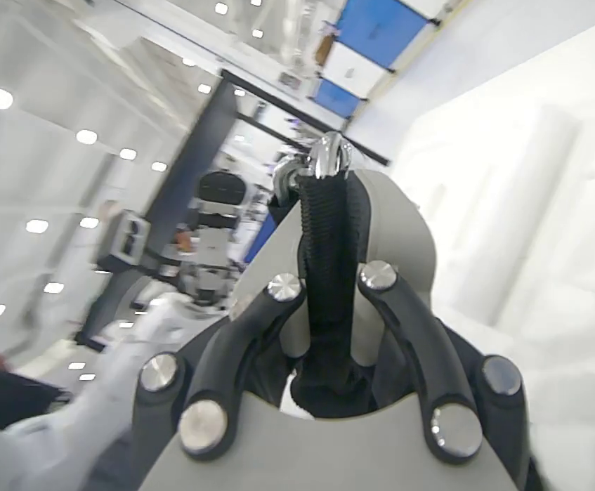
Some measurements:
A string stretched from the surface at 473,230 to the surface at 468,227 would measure 2 cm.
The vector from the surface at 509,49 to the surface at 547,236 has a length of 191 cm.
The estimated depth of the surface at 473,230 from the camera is 29 cm.
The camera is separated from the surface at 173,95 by 527 cm.
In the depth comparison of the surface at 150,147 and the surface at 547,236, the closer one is the surface at 547,236.
